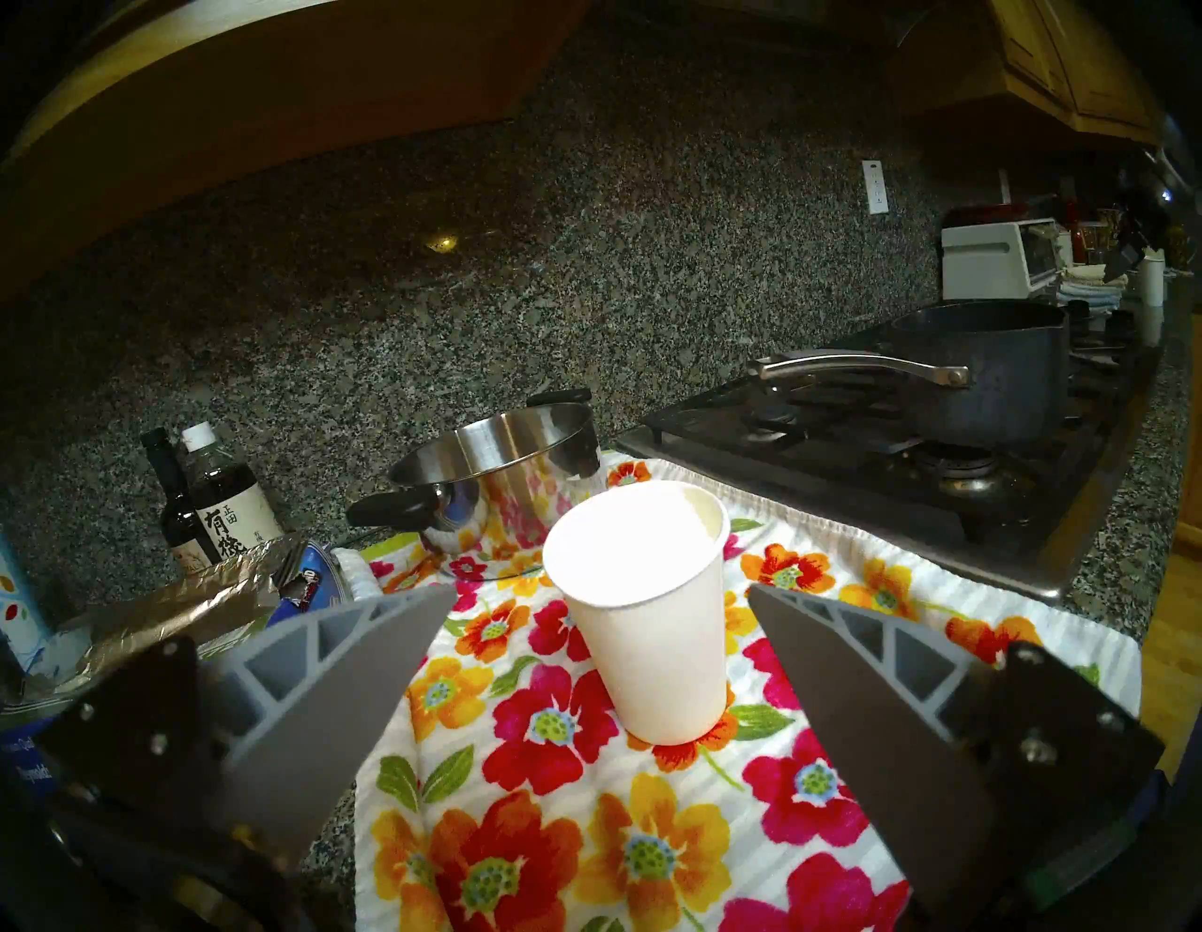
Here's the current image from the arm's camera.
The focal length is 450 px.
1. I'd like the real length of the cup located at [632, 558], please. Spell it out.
Five inches
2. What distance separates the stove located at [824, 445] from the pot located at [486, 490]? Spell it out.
Thirteen inches
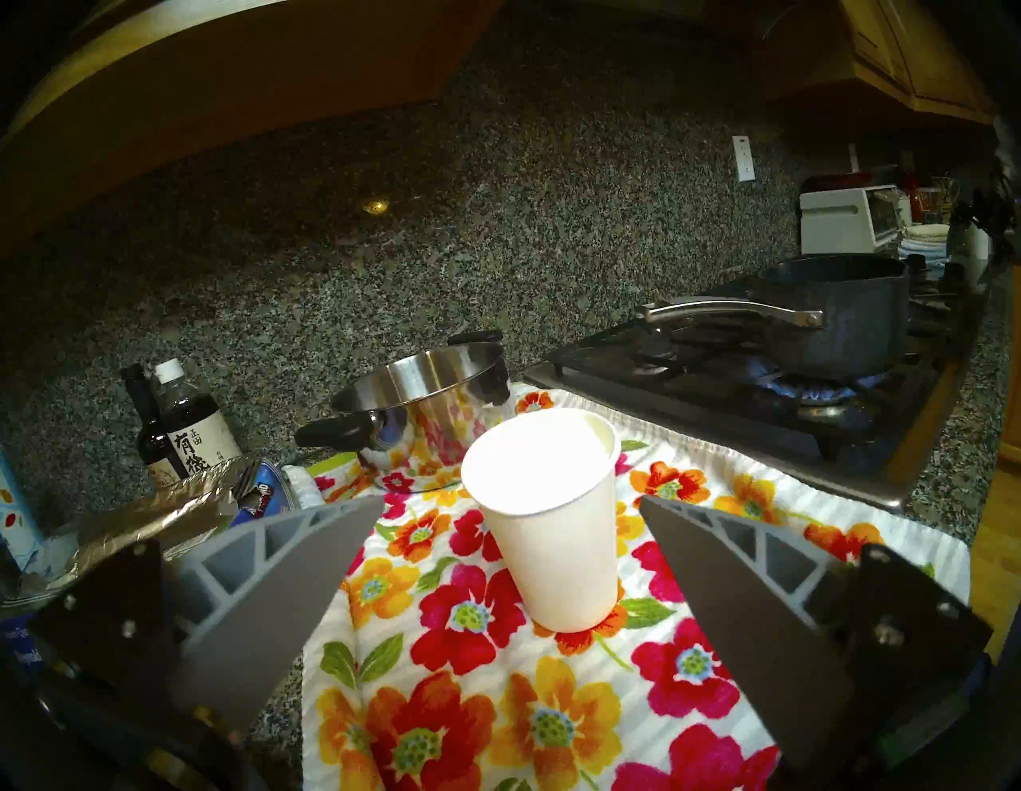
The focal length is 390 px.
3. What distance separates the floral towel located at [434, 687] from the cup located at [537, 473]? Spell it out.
Five inches
